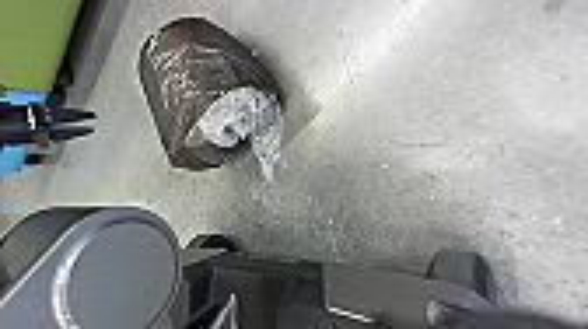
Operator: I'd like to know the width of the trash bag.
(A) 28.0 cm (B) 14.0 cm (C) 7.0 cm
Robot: A
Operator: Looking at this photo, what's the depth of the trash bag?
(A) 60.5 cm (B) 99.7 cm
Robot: A
